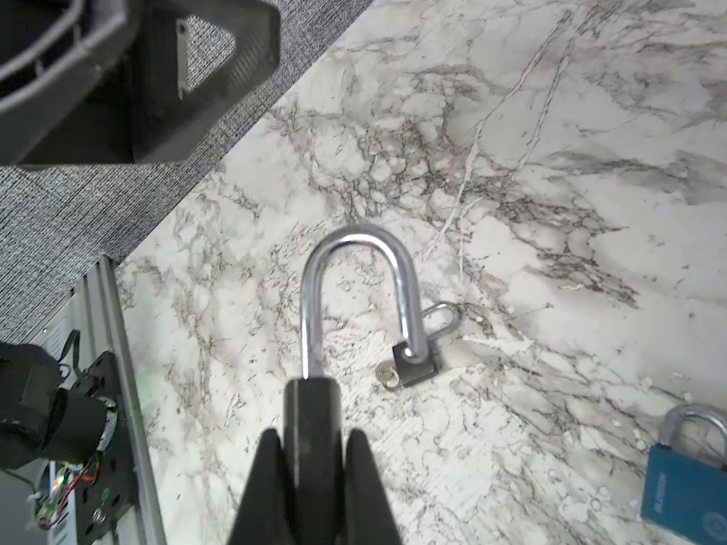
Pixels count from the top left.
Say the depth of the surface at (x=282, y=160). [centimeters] Looks like 54.7 cm.
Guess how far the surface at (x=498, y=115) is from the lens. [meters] 0.412 m.
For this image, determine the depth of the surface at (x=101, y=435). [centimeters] The depth is 43.0 cm.
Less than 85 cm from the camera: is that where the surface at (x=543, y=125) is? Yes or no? Yes
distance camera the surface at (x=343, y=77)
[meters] Somewhere near 0.575 m.
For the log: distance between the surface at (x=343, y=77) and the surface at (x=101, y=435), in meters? I'd say 0.521 m.
